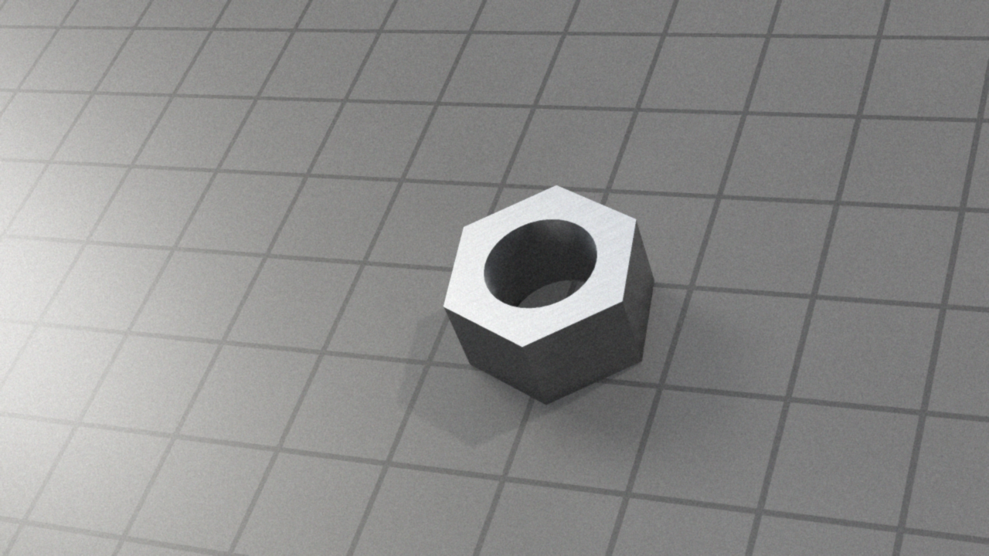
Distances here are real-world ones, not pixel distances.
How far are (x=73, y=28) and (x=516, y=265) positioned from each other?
0.632ft

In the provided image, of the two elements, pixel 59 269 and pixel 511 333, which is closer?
pixel 511 333

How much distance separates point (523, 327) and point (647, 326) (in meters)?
0.032

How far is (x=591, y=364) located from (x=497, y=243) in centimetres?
3.4

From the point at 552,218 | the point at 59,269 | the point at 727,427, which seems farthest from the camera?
the point at 59,269

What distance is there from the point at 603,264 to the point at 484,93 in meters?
0.092

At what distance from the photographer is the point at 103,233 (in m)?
0.420

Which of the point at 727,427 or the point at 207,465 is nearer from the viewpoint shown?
the point at 727,427

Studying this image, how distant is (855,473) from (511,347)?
0.239ft

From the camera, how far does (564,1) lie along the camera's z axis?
0.431 m

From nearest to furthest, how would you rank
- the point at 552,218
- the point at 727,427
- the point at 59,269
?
the point at 727,427, the point at 552,218, the point at 59,269

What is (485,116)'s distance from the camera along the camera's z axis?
410 mm

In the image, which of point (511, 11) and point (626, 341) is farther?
point (511, 11)

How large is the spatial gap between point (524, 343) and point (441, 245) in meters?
0.060

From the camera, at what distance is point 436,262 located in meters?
0.382

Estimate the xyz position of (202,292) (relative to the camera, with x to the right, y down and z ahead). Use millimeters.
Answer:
(-71, 3, 396)

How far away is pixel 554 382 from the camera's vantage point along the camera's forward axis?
341 mm

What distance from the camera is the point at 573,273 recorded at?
0.365m

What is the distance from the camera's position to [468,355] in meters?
0.355

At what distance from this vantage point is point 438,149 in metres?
0.407

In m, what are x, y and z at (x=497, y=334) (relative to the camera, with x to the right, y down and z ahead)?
(0.001, 0.012, 0.335)

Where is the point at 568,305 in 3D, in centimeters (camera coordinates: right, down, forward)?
(1.5, 0.6, 33.5)

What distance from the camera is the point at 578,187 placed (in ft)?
1.264
